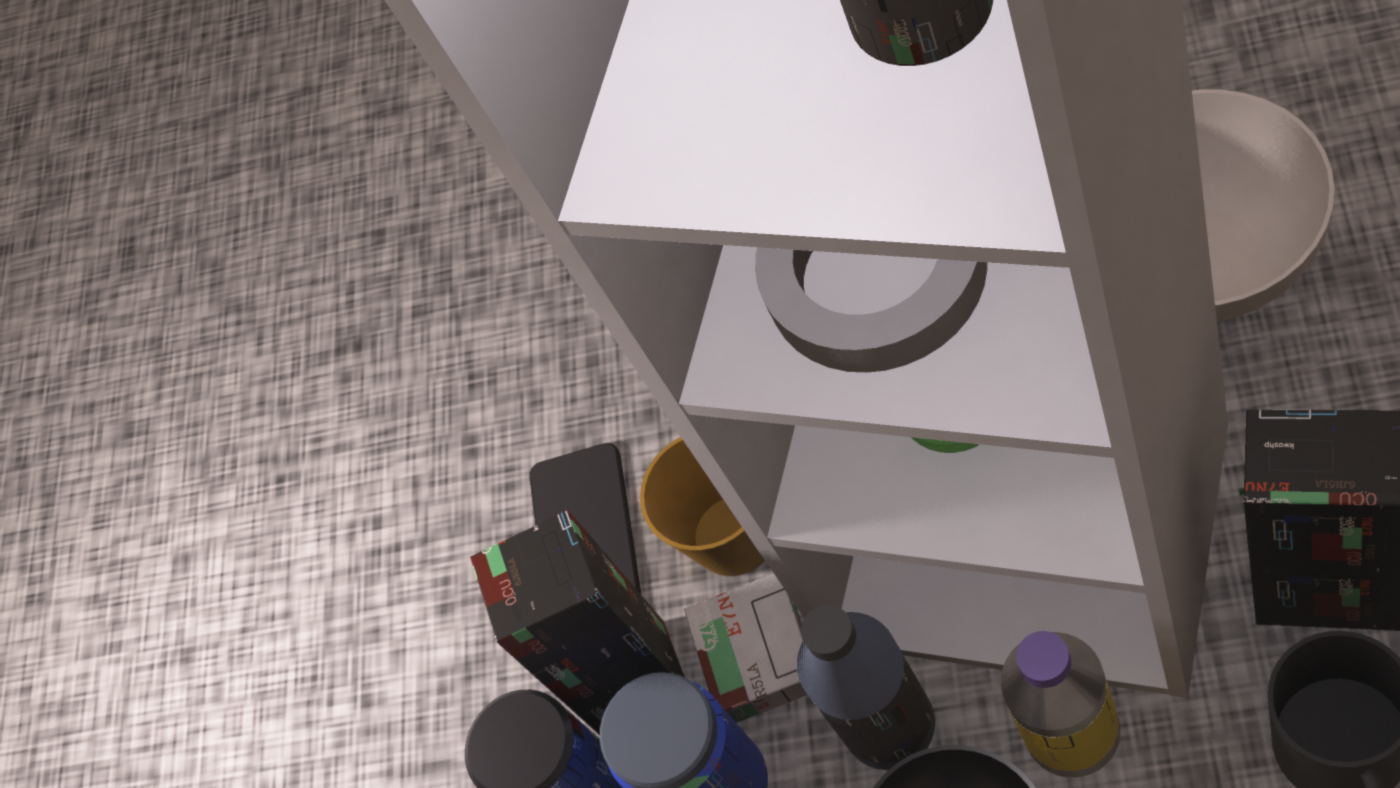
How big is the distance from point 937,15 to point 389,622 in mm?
769

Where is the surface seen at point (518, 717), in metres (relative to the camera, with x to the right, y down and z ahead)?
(-0.116, 0.206, 1.179)

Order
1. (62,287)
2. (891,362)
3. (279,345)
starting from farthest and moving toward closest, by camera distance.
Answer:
(62,287)
(279,345)
(891,362)

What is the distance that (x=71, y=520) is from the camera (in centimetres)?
150.1

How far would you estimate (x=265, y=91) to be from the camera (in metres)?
1.664

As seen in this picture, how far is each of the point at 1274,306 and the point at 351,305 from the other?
72.5cm

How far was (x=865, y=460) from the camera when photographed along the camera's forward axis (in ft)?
3.622

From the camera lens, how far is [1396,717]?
3.692ft

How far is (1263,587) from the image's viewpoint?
1.123 meters

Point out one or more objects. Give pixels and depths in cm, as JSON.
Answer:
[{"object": "bottle", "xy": [1061, 703], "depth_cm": 107.6}, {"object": "jar", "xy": [676, 738], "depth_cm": 112.2}]

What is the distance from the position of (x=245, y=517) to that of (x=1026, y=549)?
67.6 centimetres

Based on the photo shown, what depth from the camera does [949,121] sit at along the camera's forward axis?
767 mm

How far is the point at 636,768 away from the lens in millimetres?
1121

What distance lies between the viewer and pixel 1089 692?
108.1cm

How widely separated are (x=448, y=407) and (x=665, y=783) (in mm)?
437

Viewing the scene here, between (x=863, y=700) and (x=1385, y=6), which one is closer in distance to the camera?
(x=863, y=700)

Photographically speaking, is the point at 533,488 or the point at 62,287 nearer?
the point at 533,488

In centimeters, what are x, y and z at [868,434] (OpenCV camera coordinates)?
(10.1, 2.4, 111.1)
